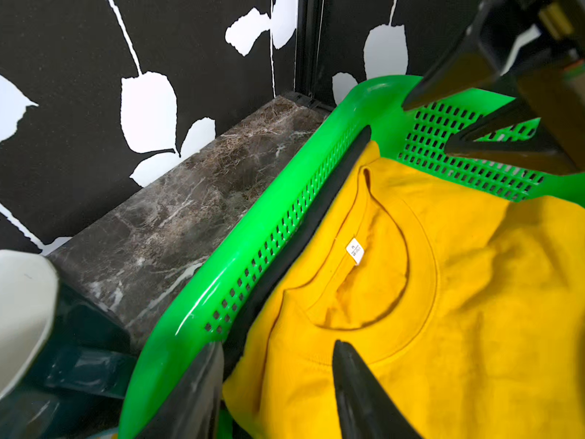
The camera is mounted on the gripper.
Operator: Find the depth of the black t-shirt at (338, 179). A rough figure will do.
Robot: 8 in
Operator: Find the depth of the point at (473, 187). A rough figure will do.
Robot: 10 in
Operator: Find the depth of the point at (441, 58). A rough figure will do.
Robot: 5 in
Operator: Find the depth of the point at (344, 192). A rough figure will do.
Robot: 9 in
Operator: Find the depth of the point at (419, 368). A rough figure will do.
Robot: 6 in
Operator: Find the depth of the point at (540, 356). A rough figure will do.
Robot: 6 in
